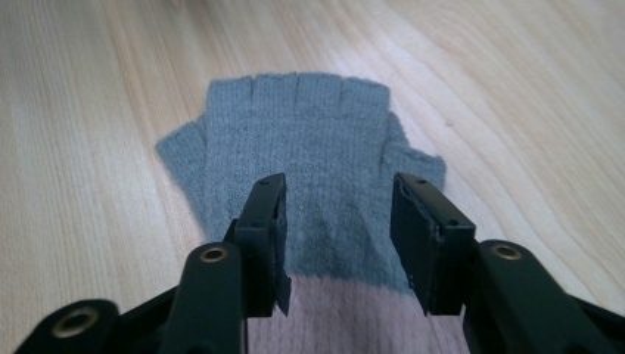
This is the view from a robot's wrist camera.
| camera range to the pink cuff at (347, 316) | 14 centimetres |
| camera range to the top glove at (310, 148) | 15 centimetres |
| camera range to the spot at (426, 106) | 17 centimetres |
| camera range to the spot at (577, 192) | 16 centimetres |
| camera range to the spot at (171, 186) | 16 centimetres |
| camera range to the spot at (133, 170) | 16 centimetres |
